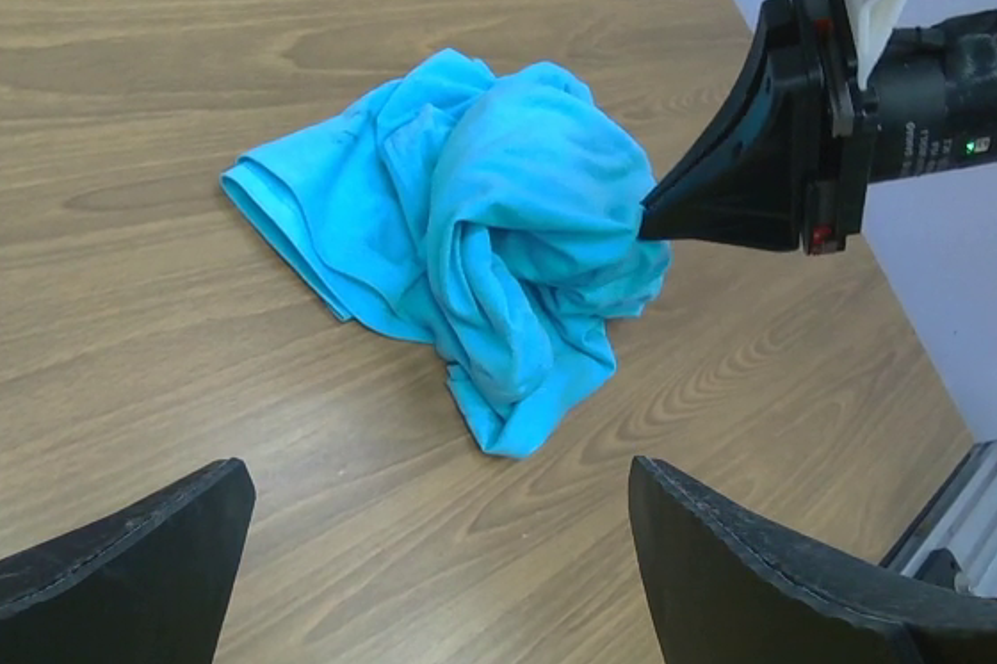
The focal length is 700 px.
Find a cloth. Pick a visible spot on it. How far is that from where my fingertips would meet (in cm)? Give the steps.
Where the fingertips would meet: pixel (438, 472), depth ≈ 14.9 cm
Cloth: pixel (458, 216), depth ≈ 31.8 cm
Forward = object depth - fingertip depth = 31.8 - 14.9 = 16.9 cm
Right of the fingertips ≈ 0.2 cm
Down from the fingertips ≈ -9.8 cm
Total distance = sqrt(forward^2 + right^2 + down^2) = sqrt(16.9^2 + 0.2^2 + (-9.8)^2) = 19.5 cm
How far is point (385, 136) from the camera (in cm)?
38.8
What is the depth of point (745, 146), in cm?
28.8
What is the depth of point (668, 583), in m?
0.13
